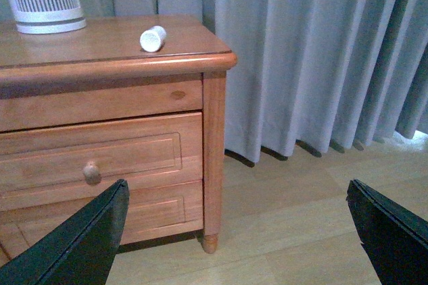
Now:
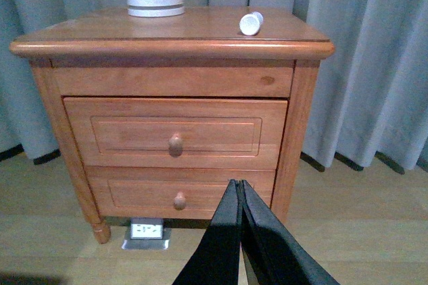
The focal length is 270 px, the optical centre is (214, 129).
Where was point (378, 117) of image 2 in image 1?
[293, 110]
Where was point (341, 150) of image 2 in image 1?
[266, 143]
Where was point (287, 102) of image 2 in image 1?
[201, 113]
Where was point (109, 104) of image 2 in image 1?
[1, 141]
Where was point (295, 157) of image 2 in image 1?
[219, 163]
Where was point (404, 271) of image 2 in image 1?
[329, 246]
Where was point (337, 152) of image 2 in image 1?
[263, 147]
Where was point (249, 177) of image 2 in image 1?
[178, 191]
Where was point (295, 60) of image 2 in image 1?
[201, 73]
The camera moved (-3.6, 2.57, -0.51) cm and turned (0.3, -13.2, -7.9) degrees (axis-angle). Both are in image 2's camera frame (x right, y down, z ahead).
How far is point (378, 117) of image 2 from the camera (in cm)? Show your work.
Match in image 1: (293, 110)
Lens distortion: small
Corrected for the turn = (293, 110) rotated by (-0.3, 13.2, 7.9) degrees = (369, 126)
Disparity in x = 369 - 378 = -9 px, too small to triangulate
Depth ≈ 80.4 cm
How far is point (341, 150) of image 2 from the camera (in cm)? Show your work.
Match in image 1: (266, 143)
Lens distortion: small
Corrected for the turn = (266, 143) rotated by (-0.3, 13.2, 7.9) degrees = (332, 158)
Disparity in x = 332 - 341 = -9 px, too small to triangulate
Depth ≈ 92.4 cm
